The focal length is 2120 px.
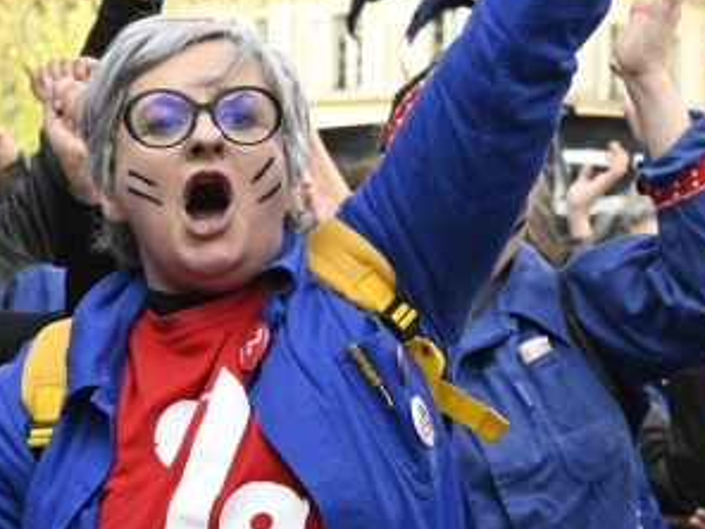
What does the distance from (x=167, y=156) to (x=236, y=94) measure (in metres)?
0.13

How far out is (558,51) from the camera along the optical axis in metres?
2.65

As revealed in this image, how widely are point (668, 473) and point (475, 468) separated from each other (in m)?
2.25

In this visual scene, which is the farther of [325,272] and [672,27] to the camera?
[672,27]

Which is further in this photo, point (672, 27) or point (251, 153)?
point (672, 27)

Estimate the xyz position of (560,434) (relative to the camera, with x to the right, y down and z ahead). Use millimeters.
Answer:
(361, 295, 3719)

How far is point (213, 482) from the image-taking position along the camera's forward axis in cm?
263

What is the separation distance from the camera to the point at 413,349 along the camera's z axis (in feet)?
8.97

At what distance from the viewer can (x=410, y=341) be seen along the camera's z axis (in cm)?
273

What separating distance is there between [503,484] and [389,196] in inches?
39.7

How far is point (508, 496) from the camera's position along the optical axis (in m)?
3.64

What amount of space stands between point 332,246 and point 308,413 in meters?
0.29

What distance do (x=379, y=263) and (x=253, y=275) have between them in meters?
0.17

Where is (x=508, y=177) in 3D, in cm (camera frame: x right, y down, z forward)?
(20, -11, 270)

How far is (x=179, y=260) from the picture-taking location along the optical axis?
2796mm

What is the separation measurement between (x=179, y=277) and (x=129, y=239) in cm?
17

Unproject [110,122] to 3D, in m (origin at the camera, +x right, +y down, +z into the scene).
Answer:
(-0.33, -0.20, 2.92)

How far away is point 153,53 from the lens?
288cm

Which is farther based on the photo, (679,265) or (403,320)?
(679,265)

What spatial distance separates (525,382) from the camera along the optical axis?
12.4 ft

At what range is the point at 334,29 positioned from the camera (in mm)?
58827
